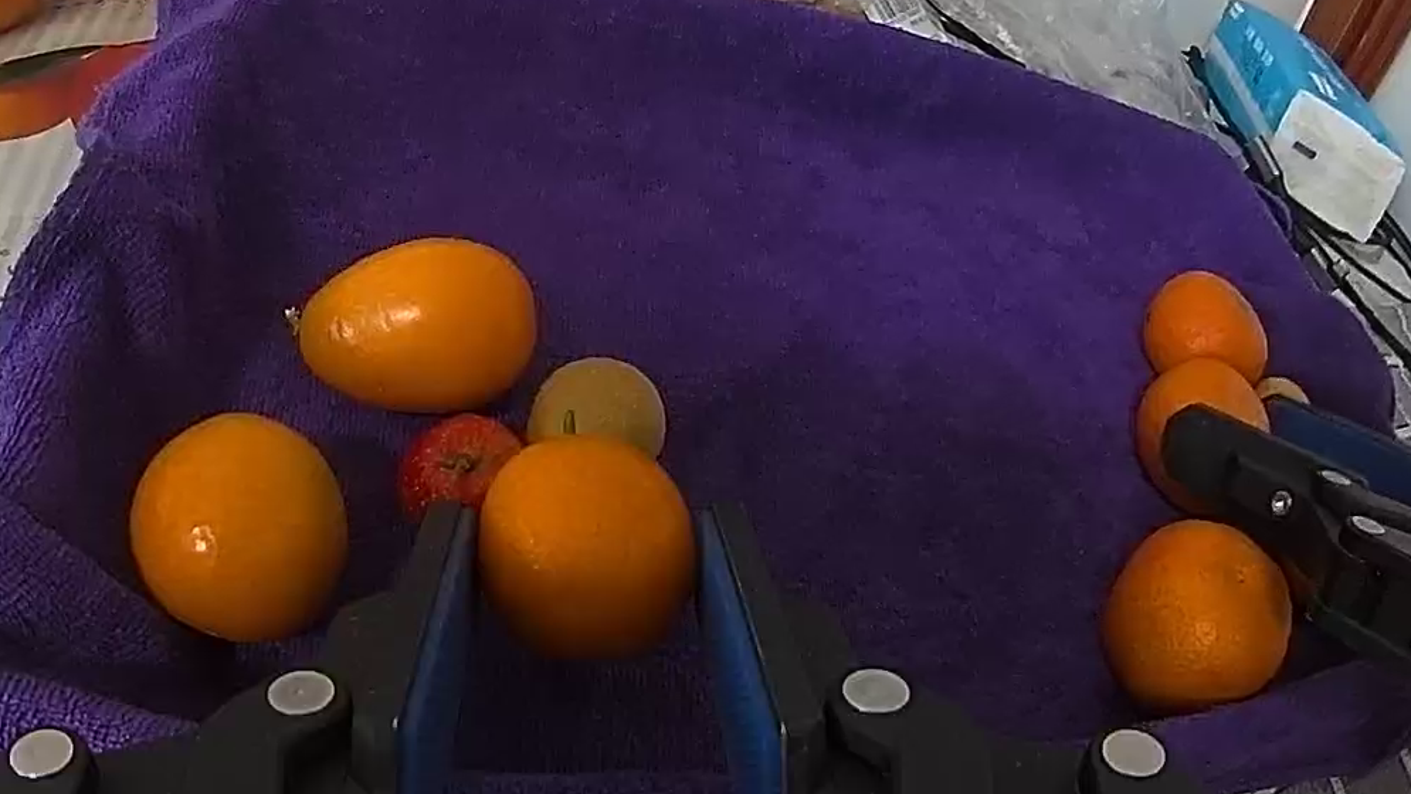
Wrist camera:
(1) If the small orange at pixel <586, 533> stays put, which way does the purple towel at pixel <878, 258> go to reach it, right or left?
Solution: left
(2) To reach the small orange at pixel <586, 533>, which is stationary, would the purple towel at pixel <878, 258> move closer to the camera or farther from the camera?
Solution: closer
(3) Up or down: where is the small orange at pixel <586, 533> in the image relative to the purple towel at pixel <878, 258>?
Solution: down
(4) Is a finger opening of 1 cm wide enough for the small orange at pixel <586, 533>?
Solution: no
